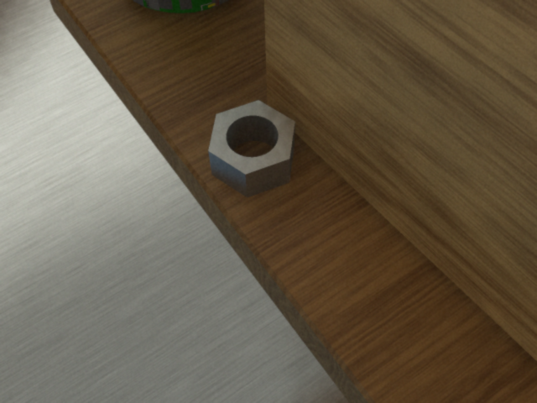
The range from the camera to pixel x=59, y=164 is 121 centimeters.
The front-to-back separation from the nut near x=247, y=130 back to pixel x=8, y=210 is 81 centimeters.
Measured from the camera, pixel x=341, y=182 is 35 centimeters away.
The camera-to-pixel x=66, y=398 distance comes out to 100 centimeters.
